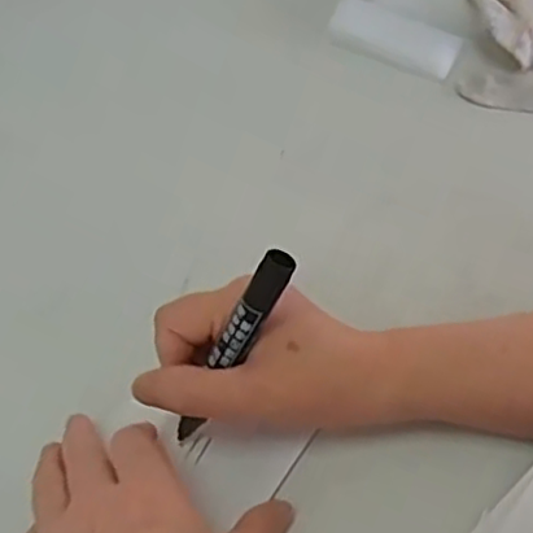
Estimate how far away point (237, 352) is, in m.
0.344
